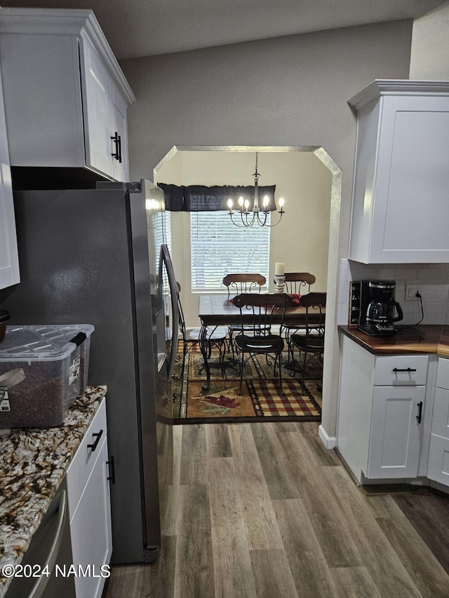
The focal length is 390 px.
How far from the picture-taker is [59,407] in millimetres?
1338

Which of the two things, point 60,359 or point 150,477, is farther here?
point 150,477

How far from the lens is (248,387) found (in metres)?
3.92

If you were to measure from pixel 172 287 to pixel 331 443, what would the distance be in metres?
1.78

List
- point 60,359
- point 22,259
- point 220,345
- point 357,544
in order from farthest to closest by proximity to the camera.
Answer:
1. point 220,345
2. point 357,544
3. point 22,259
4. point 60,359

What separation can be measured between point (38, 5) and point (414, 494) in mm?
3155

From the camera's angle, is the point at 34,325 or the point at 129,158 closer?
the point at 34,325

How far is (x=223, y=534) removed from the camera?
2.06 metres

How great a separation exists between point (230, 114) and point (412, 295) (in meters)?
1.70

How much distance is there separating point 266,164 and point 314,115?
2843 mm

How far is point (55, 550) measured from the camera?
40.9 inches

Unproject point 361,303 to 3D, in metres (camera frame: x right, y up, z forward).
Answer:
(0.93, -0.03, 2.66)

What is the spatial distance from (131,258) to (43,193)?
42 cm

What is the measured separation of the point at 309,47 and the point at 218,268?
3.35 metres

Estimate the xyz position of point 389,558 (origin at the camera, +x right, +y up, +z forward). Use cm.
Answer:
(80, -126, 191)

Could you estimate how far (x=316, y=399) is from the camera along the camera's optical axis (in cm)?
364

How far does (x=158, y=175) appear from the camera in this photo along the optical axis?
5027mm

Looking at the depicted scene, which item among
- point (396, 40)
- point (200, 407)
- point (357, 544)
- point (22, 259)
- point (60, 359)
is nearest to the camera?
point (60, 359)

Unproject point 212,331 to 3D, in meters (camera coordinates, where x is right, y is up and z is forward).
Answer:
(-0.12, -0.36, 4.23)

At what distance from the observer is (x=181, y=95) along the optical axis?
2371 mm

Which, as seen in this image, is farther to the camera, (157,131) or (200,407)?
(200,407)

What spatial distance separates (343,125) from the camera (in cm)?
249

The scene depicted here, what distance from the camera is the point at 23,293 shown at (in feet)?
5.34
